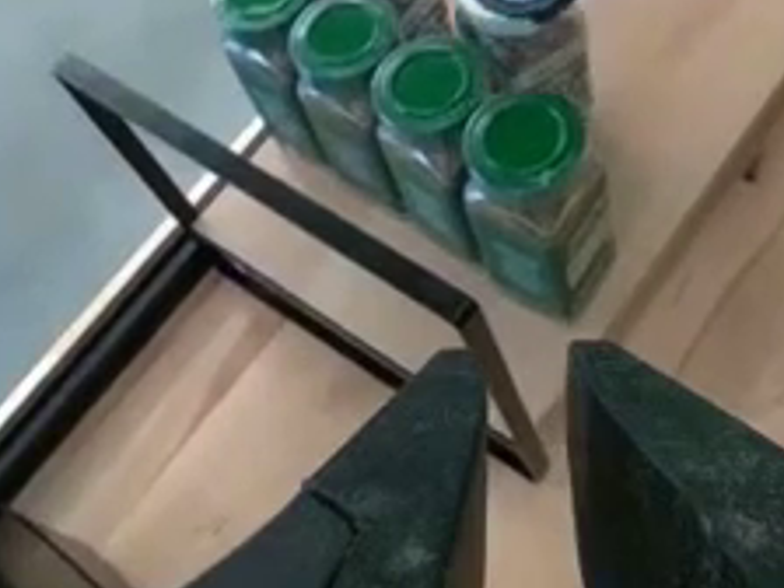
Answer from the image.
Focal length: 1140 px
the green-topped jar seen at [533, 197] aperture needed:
0.054 metres
